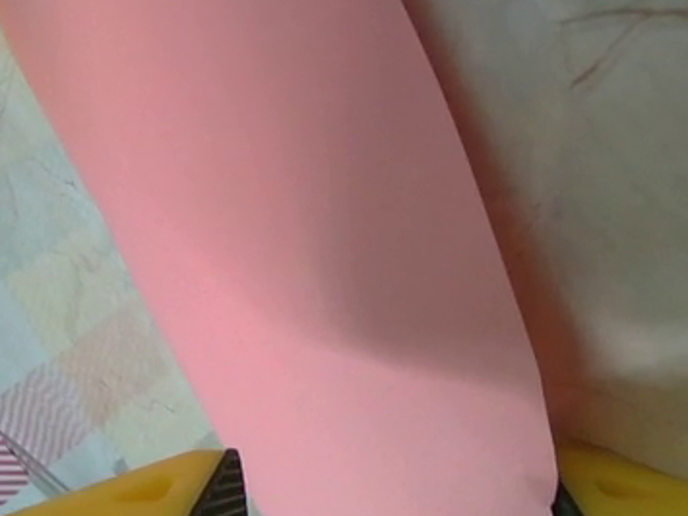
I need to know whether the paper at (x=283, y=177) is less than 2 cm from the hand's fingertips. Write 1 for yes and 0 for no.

0

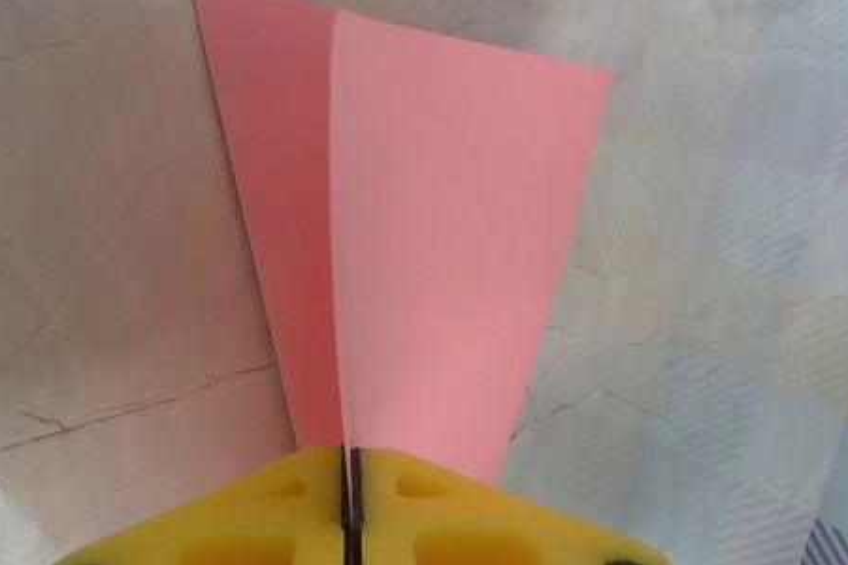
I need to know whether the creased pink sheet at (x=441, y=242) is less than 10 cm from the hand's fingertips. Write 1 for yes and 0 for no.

1

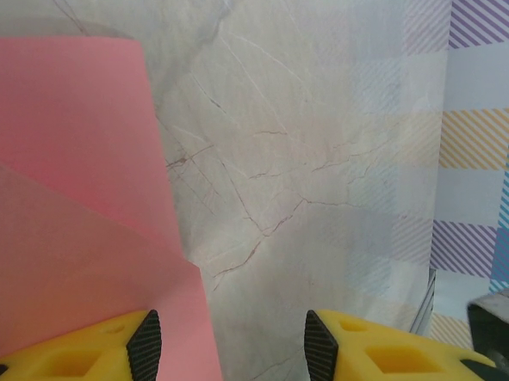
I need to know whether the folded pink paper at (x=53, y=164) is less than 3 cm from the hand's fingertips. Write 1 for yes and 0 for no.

0

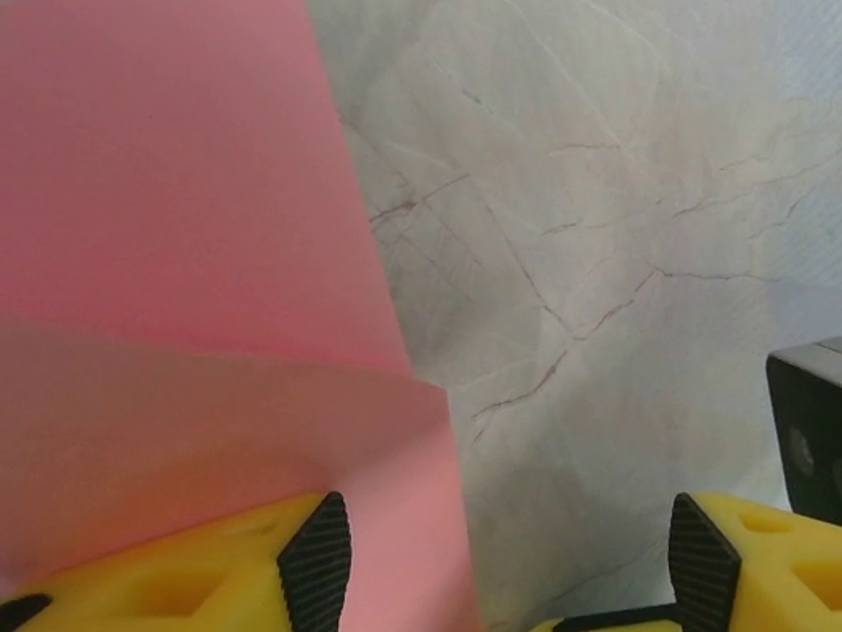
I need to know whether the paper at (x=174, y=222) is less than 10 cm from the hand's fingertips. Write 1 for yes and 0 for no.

1

